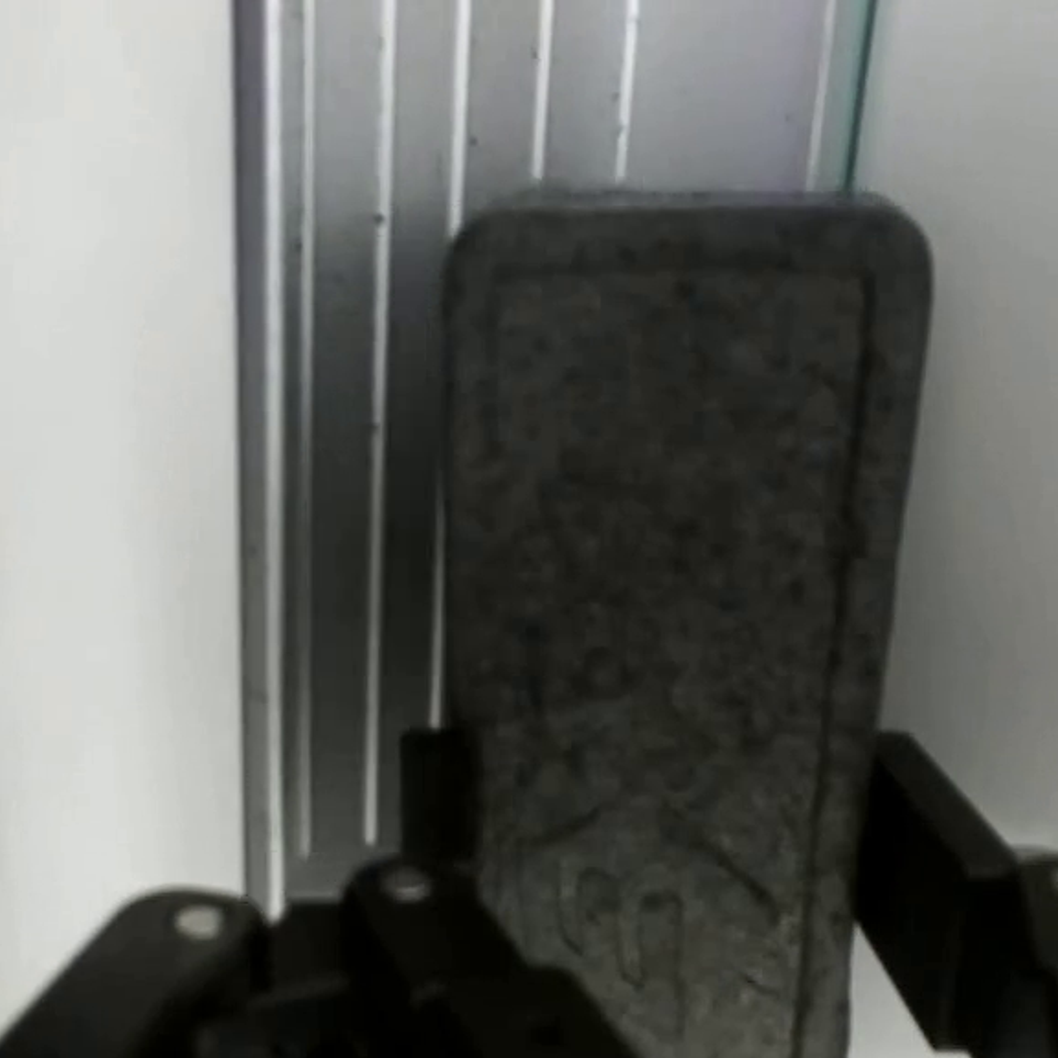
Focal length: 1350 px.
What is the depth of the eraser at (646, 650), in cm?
14.3
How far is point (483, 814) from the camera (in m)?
0.149
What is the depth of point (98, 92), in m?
0.302
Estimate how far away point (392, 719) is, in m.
0.161
